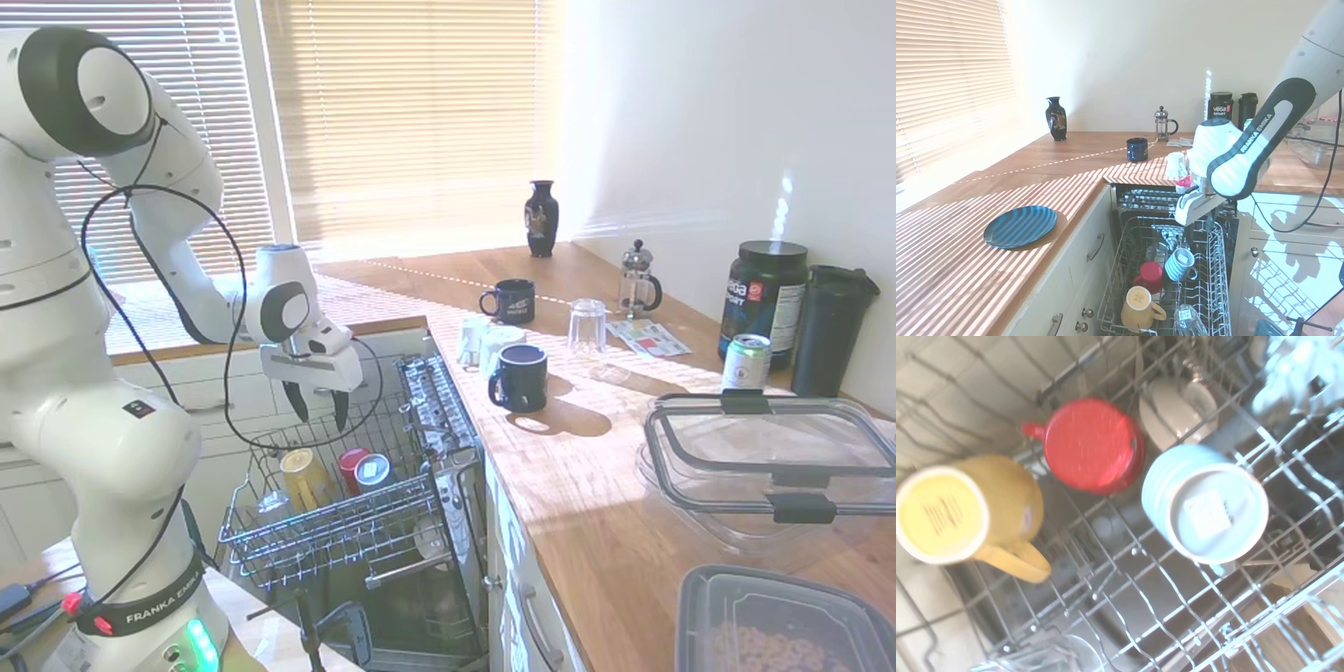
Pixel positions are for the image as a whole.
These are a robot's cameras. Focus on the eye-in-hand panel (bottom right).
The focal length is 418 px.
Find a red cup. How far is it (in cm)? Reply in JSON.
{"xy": [1092, 444], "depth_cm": 35.3}
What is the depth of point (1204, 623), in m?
0.414
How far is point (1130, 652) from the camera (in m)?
0.423
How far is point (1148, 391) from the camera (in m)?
0.445
